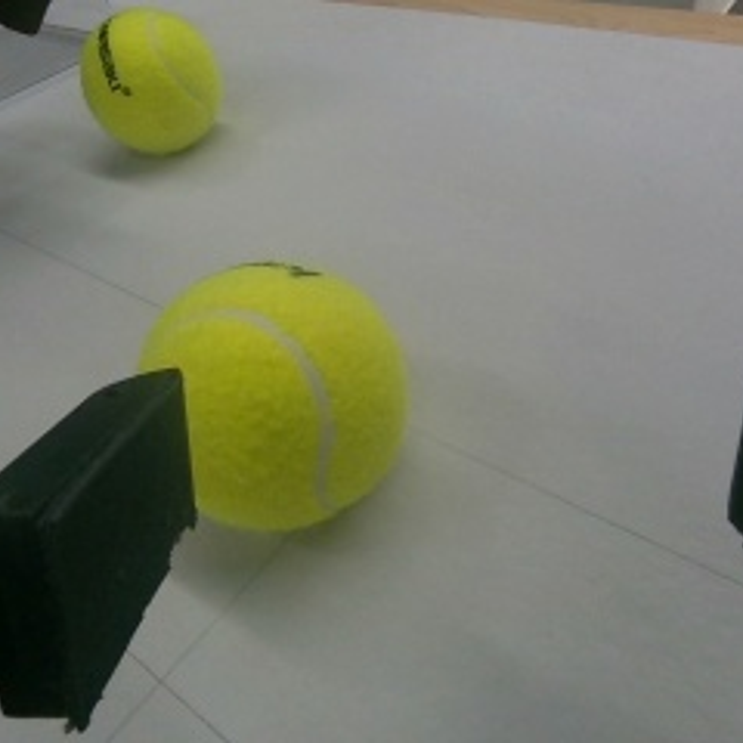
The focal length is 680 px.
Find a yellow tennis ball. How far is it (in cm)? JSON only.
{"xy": [273, 335], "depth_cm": 14.5}
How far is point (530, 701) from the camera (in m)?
0.14
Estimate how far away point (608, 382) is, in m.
0.20
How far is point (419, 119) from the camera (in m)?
0.34
